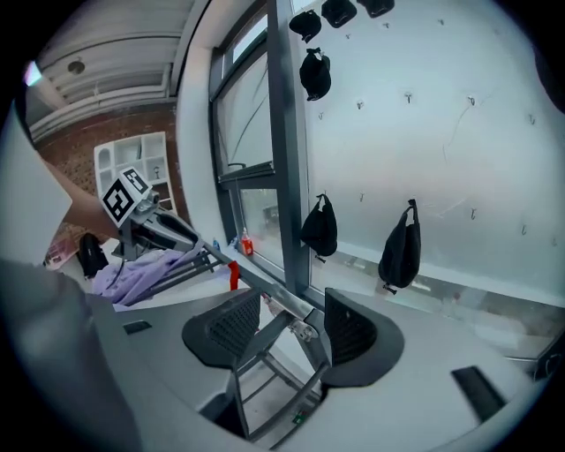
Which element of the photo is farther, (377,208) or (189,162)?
(189,162)

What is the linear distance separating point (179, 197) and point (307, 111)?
7.117ft

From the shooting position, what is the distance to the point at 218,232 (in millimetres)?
1251

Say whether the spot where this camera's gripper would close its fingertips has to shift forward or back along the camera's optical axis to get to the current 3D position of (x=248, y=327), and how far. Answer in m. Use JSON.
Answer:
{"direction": "back", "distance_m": 0.025}

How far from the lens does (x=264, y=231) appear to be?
3.128 feet

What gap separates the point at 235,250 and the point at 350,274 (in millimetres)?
1087

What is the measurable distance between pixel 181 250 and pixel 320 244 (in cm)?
47.0

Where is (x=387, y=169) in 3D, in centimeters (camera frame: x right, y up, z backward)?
(28.7, 16.6, -32.8)

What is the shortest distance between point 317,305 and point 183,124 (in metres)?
1.65

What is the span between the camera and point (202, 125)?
89.1 cm

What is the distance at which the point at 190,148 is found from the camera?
88.8 cm

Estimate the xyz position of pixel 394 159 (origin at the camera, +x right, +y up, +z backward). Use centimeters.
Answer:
(29.9, 18.9, -30.4)

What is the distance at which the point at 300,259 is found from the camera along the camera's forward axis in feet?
2.10

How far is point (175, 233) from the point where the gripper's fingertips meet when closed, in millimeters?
238

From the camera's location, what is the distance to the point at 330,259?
595mm

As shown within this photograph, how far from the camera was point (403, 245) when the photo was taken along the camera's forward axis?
317 millimetres

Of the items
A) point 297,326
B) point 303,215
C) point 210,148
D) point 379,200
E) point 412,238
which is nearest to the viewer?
point 297,326

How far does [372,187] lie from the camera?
378 mm

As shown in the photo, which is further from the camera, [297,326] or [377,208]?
[377,208]

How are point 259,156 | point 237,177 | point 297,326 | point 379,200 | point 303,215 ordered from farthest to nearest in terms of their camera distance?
1. point 237,177
2. point 259,156
3. point 303,215
4. point 379,200
5. point 297,326

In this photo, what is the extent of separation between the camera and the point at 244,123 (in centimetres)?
67.8

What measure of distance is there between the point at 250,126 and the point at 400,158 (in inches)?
29.48

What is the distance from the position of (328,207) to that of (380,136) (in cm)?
29.9

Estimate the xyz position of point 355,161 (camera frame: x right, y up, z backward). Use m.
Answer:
(0.212, 0.206, -0.388)

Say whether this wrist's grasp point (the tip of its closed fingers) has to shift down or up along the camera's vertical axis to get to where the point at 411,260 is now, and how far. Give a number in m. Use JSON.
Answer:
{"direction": "down", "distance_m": 0.054}

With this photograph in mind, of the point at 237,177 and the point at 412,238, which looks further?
the point at 237,177

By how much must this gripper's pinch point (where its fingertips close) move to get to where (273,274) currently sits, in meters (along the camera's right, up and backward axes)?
(-0.114, -0.296, -0.801)
